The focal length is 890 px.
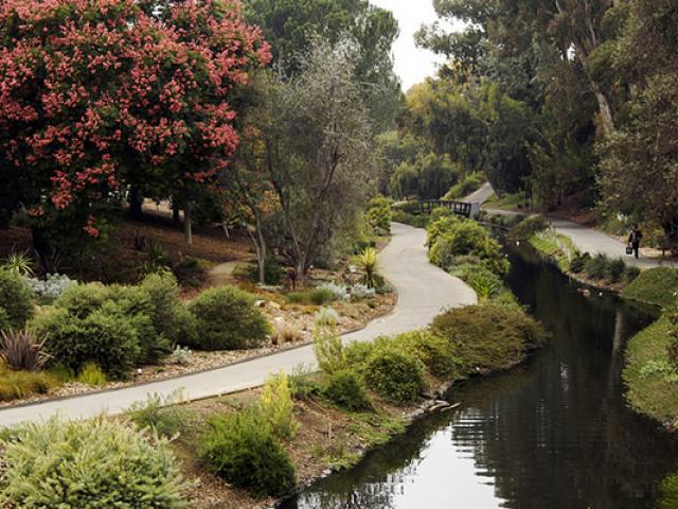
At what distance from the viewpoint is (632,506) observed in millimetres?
13875

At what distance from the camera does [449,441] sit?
17.5 metres

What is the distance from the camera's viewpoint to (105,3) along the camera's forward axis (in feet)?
91.8

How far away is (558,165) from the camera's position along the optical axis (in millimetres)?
64938

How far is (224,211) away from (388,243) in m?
23.0

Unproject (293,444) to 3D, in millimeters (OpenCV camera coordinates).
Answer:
(-798, 3372, 15805)

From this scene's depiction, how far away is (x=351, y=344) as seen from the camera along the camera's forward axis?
2142cm

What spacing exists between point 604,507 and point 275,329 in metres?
10.7

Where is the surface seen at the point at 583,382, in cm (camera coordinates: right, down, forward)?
(607, 317, 2214)

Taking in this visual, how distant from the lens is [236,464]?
13.7 meters

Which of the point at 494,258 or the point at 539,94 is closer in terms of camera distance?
the point at 494,258

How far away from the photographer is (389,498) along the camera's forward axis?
14.4m

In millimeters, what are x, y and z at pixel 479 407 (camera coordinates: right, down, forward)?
(3142, 3427, 19953)

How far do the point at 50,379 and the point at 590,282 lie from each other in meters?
29.6

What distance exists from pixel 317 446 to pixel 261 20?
47.6 metres

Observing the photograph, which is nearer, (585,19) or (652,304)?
(652,304)

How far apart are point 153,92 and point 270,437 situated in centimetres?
1624

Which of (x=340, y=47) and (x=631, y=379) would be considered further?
(x=340, y=47)

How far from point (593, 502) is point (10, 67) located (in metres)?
21.1

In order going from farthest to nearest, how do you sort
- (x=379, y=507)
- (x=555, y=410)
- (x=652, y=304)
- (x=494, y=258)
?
1. (x=494, y=258)
2. (x=652, y=304)
3. (x=555, y=410)
4. (x=379, y=507)

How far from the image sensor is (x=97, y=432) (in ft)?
37.8

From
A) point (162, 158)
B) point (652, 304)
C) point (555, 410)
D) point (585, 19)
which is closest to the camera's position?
point (555, 410)

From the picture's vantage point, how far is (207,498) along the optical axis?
13031mm
